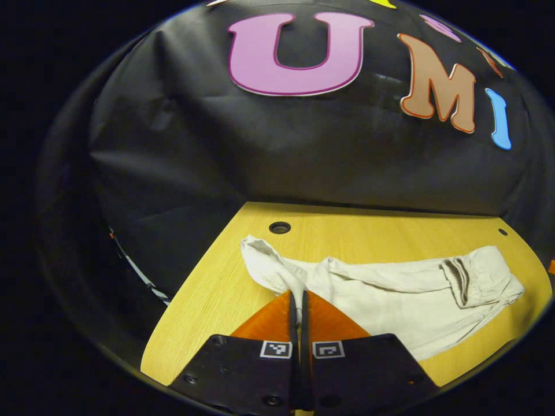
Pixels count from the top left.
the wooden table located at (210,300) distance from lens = 24.5 centimetres
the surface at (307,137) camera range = 36.1 centimetres
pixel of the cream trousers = (395,294)
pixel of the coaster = coaster not found
